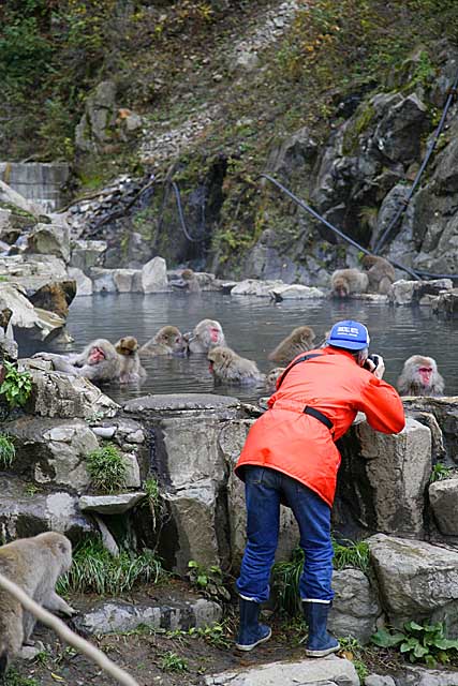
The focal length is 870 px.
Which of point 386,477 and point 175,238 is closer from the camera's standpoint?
point 386,477

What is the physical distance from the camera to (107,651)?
13.6 ft

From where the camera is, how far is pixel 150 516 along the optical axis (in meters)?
4.88

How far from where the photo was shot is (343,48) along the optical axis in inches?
830

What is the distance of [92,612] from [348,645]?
130cm

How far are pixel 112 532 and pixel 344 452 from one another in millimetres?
1403

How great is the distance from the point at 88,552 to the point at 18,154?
23.8 metres

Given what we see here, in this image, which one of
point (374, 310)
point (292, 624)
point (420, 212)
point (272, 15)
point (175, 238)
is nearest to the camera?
point (292, 624)

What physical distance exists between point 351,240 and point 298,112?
5.06m

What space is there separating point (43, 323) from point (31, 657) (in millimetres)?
5954

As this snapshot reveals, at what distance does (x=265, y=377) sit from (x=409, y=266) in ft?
30.0

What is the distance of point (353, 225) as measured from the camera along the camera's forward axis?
18.3m

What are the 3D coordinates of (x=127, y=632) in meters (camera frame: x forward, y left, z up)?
(4.32, 0.50, -1.43)

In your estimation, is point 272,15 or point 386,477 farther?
point 272,15

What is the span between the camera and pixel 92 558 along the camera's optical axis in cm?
461

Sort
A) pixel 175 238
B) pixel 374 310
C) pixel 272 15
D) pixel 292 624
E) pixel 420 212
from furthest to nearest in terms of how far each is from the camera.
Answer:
pixel 272 15
pixel 175 238
pixel 420 212
pixel 374 310
pixel 292 624

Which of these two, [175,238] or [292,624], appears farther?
[175,238]

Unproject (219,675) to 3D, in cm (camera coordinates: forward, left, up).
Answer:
(403, 4, -154)

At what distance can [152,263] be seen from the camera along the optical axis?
60.4ft

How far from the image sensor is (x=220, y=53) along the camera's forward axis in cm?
2581

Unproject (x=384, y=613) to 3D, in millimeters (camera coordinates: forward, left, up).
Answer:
(4617, -822, -1432)

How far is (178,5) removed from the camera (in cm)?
2730

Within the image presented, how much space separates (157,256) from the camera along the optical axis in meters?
20.4
